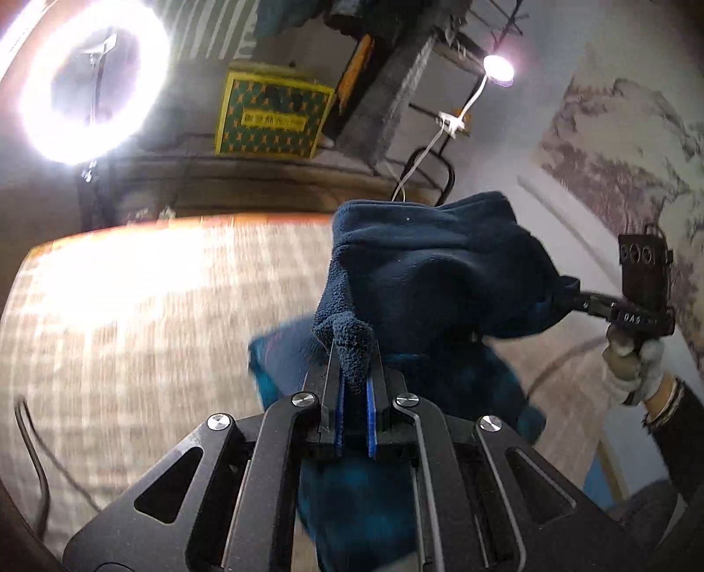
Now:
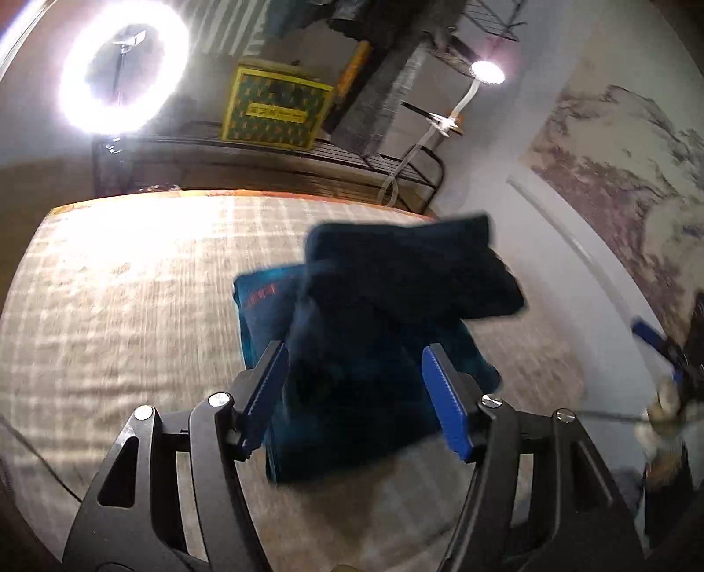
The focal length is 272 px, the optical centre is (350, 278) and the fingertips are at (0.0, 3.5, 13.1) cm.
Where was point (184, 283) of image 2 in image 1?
[184, 353]
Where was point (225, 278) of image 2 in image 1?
[234, 341]
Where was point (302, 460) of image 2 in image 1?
[363, 565]
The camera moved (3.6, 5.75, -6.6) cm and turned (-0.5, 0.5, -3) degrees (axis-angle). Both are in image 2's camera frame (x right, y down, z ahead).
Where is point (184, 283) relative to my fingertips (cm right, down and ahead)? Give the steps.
In image 1: (184, 353)
Lens distortion: too large to triangulate
Depth ≈ 29.4 cm
Right of the camera ≈ -20.9 cm
Down from the camera ≈ 0.6 cm
From the fingertips = (right, down, depth) − fingertips = (-20.9, 0.6, 29.4) − (0.0, 3.5, 13.1) = (-20.9, -2.9, 16.3) cm
Between the fingers? no
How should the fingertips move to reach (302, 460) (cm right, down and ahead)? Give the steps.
In image 1: (363, 565)
Lens distortion: too large to triangulate
Depth ≈ 18.2 cm
Right of the camera ≈ -3.9 cm
Down from the camera ≈ 14.8 cm
From the fingertips = (right, down, depth) − fingertips = (-3.9, 14.8, 18.2) − (0.0, 3.5, 13.1) = (-3.9, 11.3, 5.1) cm
Between the fingers? no
